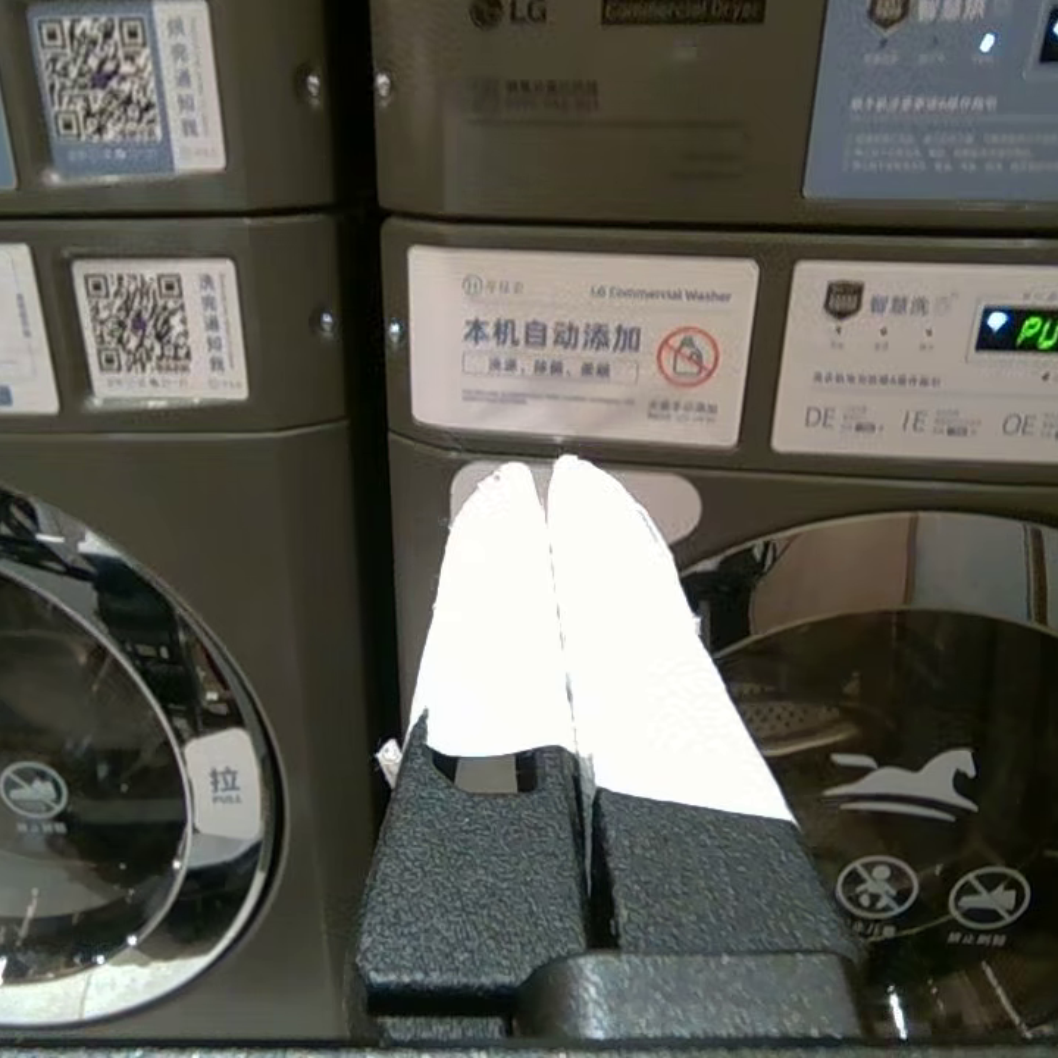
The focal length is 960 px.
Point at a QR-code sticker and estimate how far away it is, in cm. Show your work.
Pixel: (157, 306)
Edge pixels: (83, 330), (240, 329)
Size in pixels = √((240 − 83)² + (330 − 329)²) = 157 px
Actual size ≈ 9.7 cm
Distance from the camera = focal length × actual size ÷ size in pixels = 960 × 9.7 ÷ 157 = 59.3 cm
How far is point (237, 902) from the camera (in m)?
0.781
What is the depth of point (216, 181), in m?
0.546
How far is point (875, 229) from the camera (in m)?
0.482
